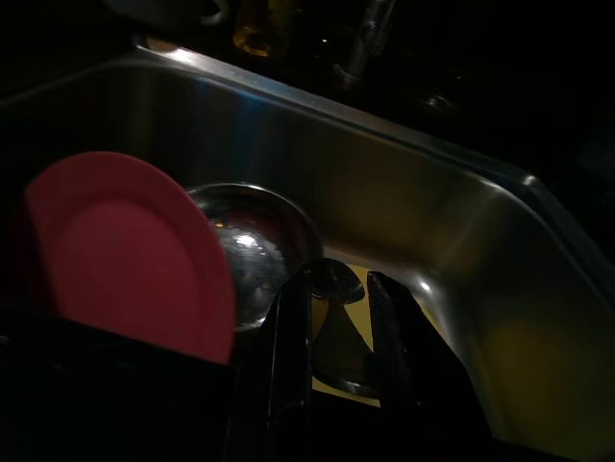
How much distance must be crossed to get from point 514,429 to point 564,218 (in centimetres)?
22.7

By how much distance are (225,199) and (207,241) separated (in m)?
0.14

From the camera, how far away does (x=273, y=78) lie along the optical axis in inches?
18.26

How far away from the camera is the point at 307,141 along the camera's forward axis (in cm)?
46.4

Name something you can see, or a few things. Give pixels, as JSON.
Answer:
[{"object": "metal spoon bowl", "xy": [332, 279]}, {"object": "pale yellow dish", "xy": [359, 316]}]

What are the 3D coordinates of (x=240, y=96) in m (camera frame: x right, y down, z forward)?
(-0.075, -0.144, 0.440)

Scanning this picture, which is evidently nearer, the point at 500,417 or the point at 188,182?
the point at 500,417

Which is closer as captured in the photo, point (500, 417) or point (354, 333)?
point (354, 333)

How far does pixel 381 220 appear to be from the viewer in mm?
511

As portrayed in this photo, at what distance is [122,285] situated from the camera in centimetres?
28.6

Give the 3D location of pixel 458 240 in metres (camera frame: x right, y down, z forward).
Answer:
(0.188, 0.019, 0.484)

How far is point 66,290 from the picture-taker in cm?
29.5

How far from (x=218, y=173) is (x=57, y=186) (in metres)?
0.21

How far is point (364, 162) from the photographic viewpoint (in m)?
0.47

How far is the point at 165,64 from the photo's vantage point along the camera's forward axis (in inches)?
16.47

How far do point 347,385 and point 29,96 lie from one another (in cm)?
33.3

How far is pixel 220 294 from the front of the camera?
258 millimetres
